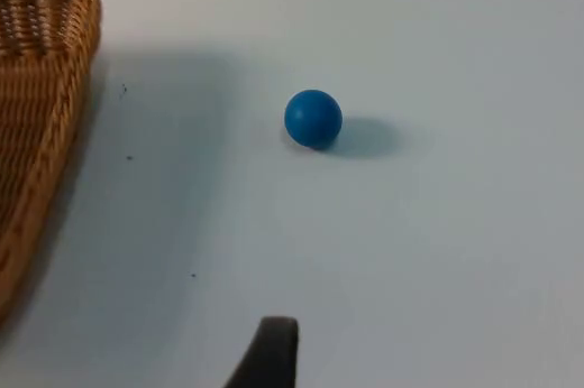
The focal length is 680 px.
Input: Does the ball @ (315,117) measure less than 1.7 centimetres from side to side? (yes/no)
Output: no
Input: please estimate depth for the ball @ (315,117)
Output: Close to 496 millimetres.
